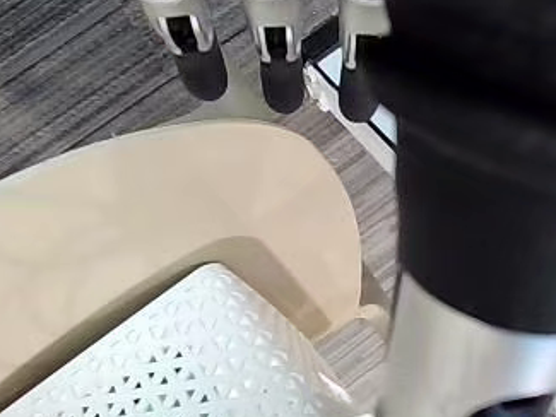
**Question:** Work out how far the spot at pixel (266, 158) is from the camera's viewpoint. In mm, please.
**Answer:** 283 mm.

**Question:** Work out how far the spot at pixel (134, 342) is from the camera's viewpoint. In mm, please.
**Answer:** 294 mm.

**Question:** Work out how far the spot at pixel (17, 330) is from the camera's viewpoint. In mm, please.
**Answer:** 280 mm.

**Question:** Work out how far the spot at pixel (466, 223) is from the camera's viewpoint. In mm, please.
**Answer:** 66 mm.

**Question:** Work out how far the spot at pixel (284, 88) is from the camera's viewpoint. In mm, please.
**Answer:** 188 mm.

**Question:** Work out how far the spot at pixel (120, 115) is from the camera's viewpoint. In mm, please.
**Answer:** 676 mm.

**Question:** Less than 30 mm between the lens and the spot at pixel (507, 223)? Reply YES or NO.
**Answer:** NO.

